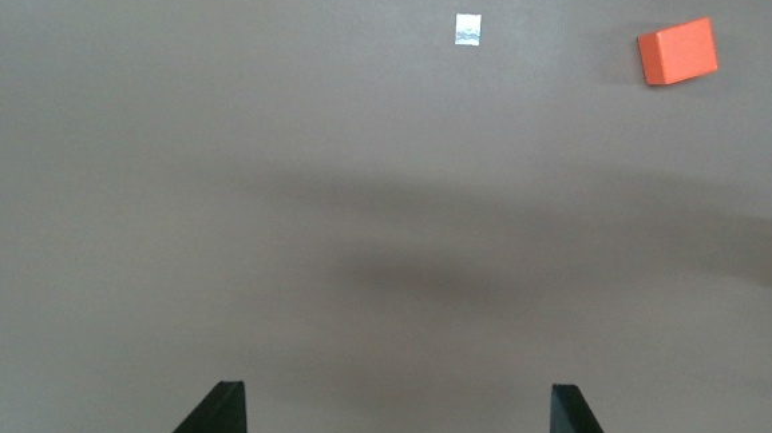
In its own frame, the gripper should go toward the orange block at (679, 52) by 232 millimeters right and 168 millimeters up.
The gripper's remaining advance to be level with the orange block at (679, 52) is 316 millimeters.
